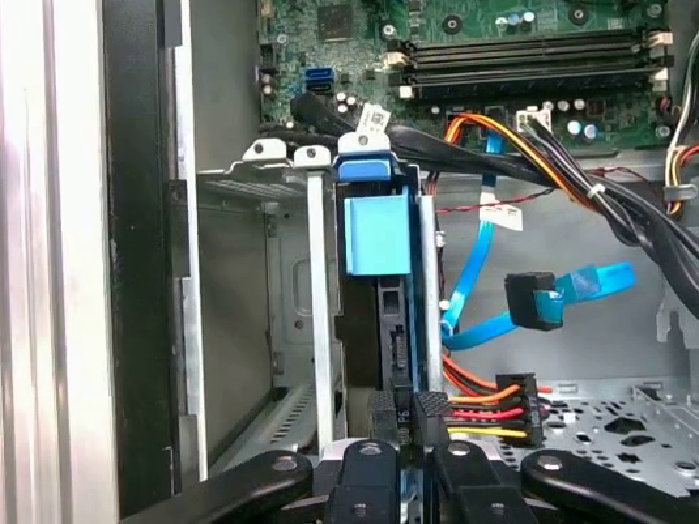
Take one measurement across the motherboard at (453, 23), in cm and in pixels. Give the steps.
Physical span ≈ 24.4 cm
Opposite edges: (260, 23), (666, 23)
Span in the image = 666 - 260 = 406 px
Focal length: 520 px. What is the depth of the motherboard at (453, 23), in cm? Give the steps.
Distance from the camera = focal length · physical span / span in the image = 520 · 24.4 / 406 = 31.3 cm
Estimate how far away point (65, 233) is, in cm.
35.3
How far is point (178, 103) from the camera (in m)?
0.170
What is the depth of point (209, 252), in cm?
24.1
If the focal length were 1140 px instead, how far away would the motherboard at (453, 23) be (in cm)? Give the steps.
Distance from the camera = focal length · physical span / span in the image = 1140 · 24.4 / 406 = 68.5 cm
